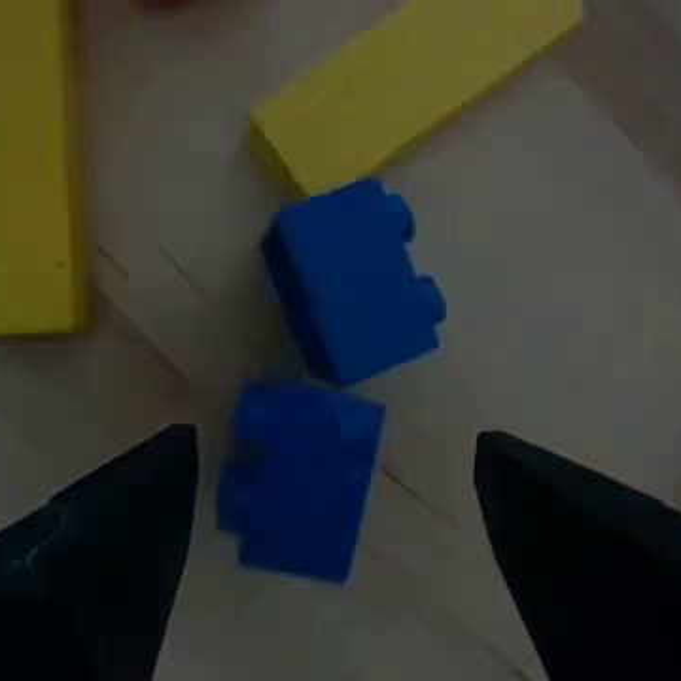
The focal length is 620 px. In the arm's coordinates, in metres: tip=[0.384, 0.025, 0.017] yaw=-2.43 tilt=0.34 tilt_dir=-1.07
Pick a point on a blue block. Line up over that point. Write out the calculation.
Blue block: at (366, 311)
Where the gripper would land: (346, 447)
Error right in the picture ~ 0.002 m
Error up in the picture ~ 0.024 m
Picture right, in the arm's axes = (cos(yaw), sin(yaw)) = (cos(-2.43), sin(-2.43)) = (-0.757, -0.653)
Picture up, in the arm's axes = (-sin(yaw), cos(yaw)) = (0.653, -0.757)
Move = error right * picture right + error up * picture up = 0.002 * (-0.757, -0.653) + 0.024 * (0.653, -0.757) = (0.014, -0.019) m
Target = tip + move = (0.384, 0.025) + (0.014, -0.019) = (0.398, 0.006) m
Length of the move = sqrt(0.014**2 + (-0.019)**2) = 0.024 m
Lined up before the move (within 0.02 m)? 0.024 >= 0.02, so no
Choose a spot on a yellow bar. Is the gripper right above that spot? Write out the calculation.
Yellow bar: at (0, 57)
Where the gripper would land: (346, 447)
Error right in the picture ~ -0.063 m
Error up in the picture ~ 0.072 m
Picture right, in the arm's axes = (cos(yaw), sin(yaw)) = (cos(-2.43), sin(-2.43)) = (-0.757, -0.653)
Picture up, in the arm's axes = (-sin(yaw), cos(yaw)) = (0.653, -0.757)
Move = error right * picture right + error up * picture up = -0.063 * (-0.757, -0.653) + 0.072 * (0.653, -0.757) = (0.095, -0.013) m
Target = tip + move = (0.384, 0.025) + (0.095, -0.013) = (0.479, 0.012) m
Length of the move = sqrt(0.095**2 + (-0.013)**2) = 0.096 m
Lined up (within 0.02 m)? 0.096 >= 0.02, so no
